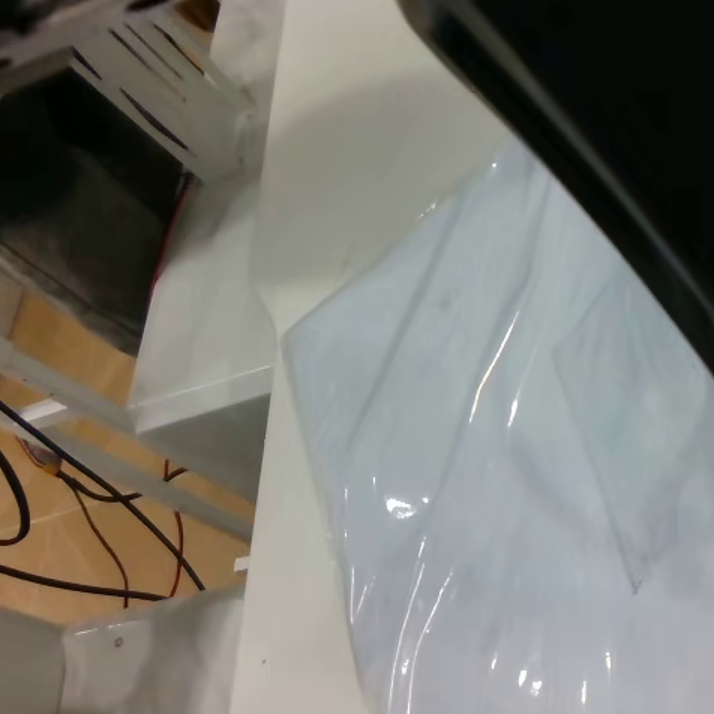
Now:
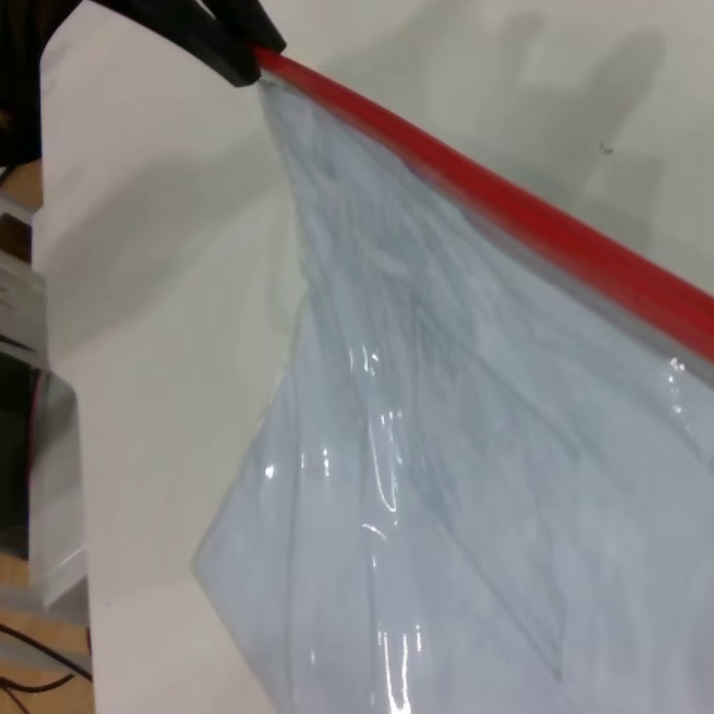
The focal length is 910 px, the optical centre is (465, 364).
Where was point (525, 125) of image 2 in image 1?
out of view
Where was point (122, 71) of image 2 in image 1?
out of view
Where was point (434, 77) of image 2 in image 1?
out of view
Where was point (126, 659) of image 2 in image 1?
out of view
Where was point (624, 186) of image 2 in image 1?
out of view
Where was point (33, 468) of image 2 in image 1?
[161, 278]
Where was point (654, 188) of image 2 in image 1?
out of view
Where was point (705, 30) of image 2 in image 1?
out of view
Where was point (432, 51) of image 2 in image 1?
out of view
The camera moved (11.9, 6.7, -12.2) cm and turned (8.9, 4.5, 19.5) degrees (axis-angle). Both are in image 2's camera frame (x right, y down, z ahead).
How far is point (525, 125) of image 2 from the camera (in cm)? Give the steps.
In image 1: out of view, so can't triangulate
Depth by eye ≈ 32.0 cm
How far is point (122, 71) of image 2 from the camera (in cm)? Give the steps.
In image 1: out of view, so can't triangulate
Depth by eye ≈ 55.3 cm
